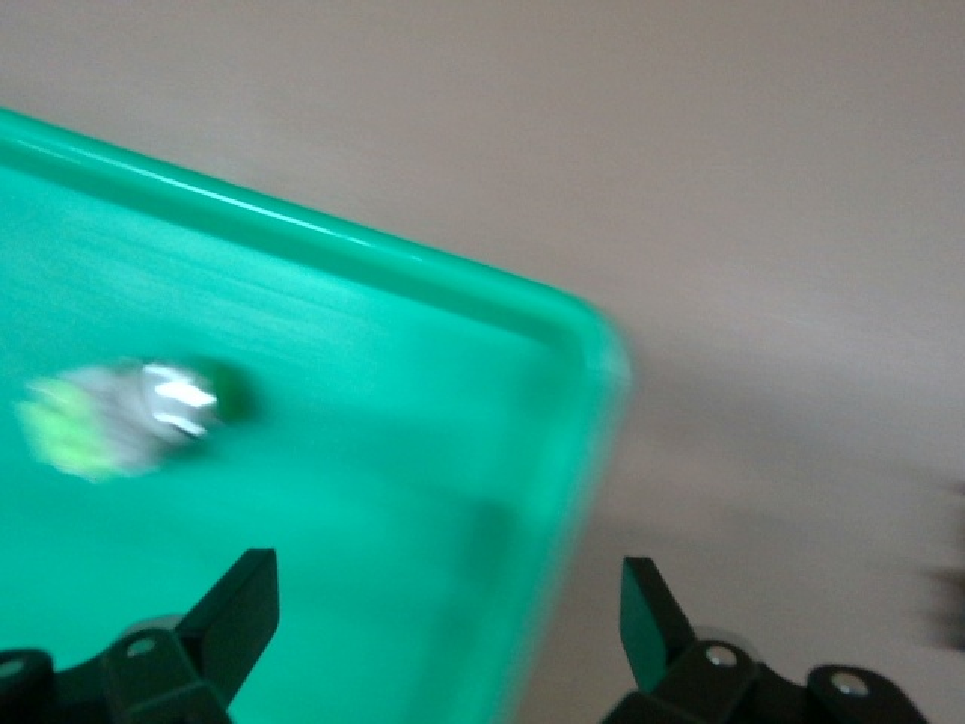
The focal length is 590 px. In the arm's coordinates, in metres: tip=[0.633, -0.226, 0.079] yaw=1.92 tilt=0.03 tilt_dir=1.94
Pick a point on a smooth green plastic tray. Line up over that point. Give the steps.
Smooth green plastic tray: pixel (416, 456)
Going straight down, the gripper lands at: (457, 499)
Offset right in the image ≈ -0.017 m
Offset up in the image ≈ 0.019 m
Image right, in the arm's axes = (cos(yaw), sin(yaw)) = (cos(1.92), sin(1.92)) = (-0.342, 0.940)
Image up, in the arm's axes = (-sin(yaw), cos(yaw)) = (-0.940, -0.342)
Move = offset right × image right + offset up × image up = -0.017 × (-0.342, 0.940) + 0.019 × (-0.940, -0.342) = (-0.012, -0.022) m
Target = tip + move = (0.633, -0.226) + (-0.012, -0.022) = (0.621, -0.248) m
Length of the move = √((-0.012)² + (-0.022)²) = 0.025 m
Lined up to begin with (within 0.02 m)? 0.025 ≥ 0.02, so no
